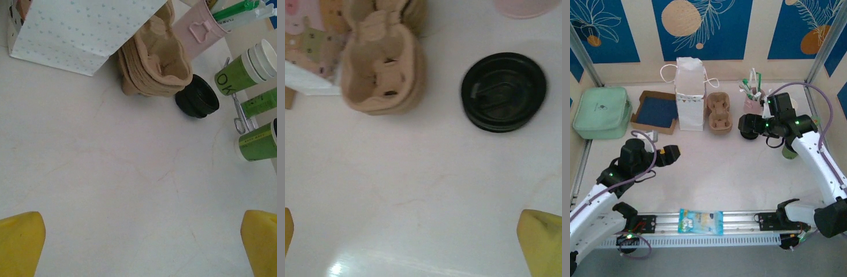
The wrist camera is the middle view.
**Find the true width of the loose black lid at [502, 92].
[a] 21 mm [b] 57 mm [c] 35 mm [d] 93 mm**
[d]

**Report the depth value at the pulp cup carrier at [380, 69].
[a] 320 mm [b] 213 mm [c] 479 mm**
[a]

